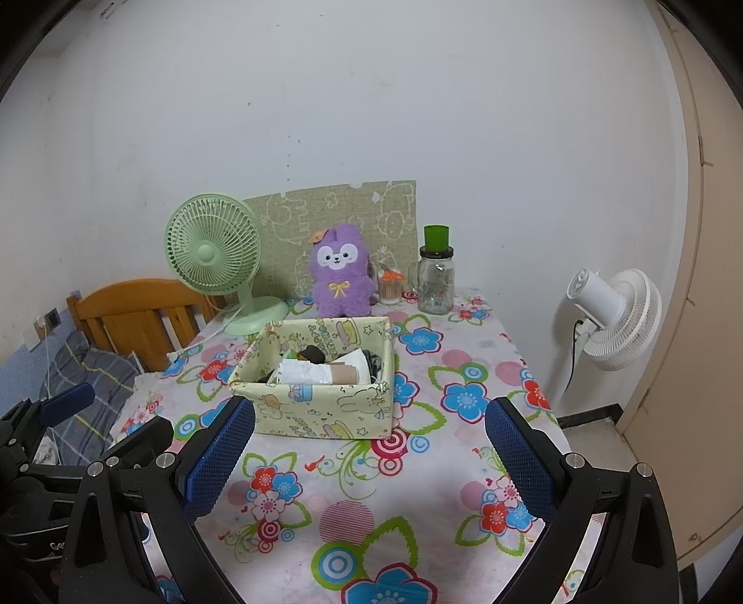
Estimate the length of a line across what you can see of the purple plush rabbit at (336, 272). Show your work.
True size ≈ 12.3 cm
Edges: (312, 276), (367, 268)
Size in pixels = √((367 − 312)² + (276 − 268)²) = 56 px
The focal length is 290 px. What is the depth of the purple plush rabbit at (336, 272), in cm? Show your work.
Depth = focal length × true size ÷ size in pixels = 290 × 12.3 ÷ 56 = 63.7 cm
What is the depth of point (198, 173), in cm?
59.9
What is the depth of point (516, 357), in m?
0.458
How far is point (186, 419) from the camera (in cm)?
37.8
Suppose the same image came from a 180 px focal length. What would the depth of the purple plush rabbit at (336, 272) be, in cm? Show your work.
Depth = focal length × true size ÷ size in pixels = 180 × 12.3 ÷ 56 = 39.5 cm
